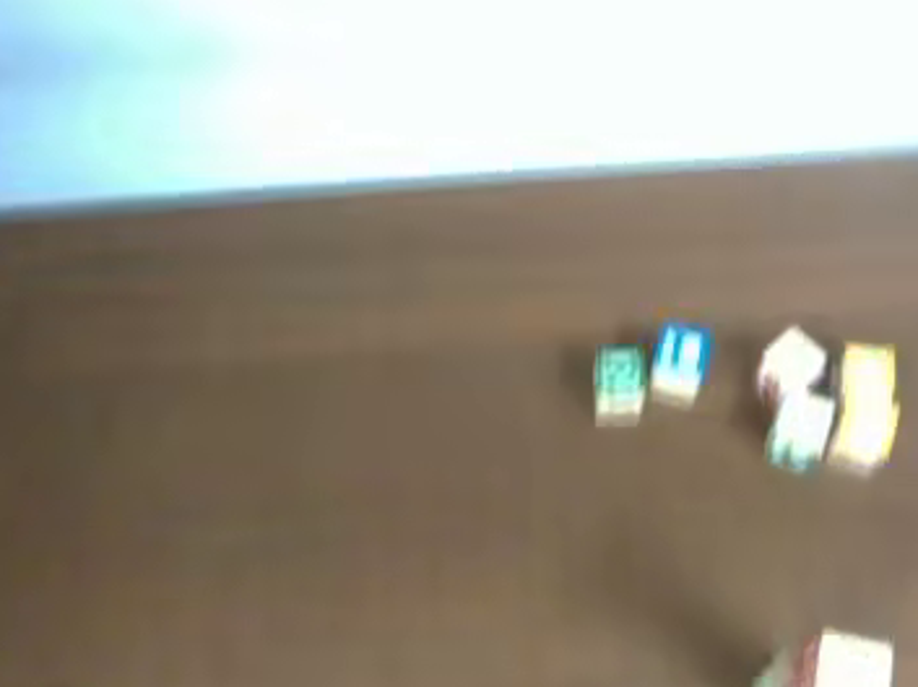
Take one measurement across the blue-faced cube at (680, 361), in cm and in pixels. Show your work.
True size ≈ 4.9 cm
Edges: (670, 400), (689, 327)
Size in pixels = √((689 - 670)² + (400 - 327)²) = 75 px
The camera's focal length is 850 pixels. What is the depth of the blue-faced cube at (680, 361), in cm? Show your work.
Distance from the camera = focal length · true size / size in pixels = 850 · 4.9 / 75 = 55.5 cm
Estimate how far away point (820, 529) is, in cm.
51.6
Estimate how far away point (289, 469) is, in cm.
54.4
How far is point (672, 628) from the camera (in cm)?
49.4
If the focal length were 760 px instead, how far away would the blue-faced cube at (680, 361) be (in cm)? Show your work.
Distance from the camera = focal length · true size / size in pixels = 760 · 4.9 / 75 = 49.7 cm
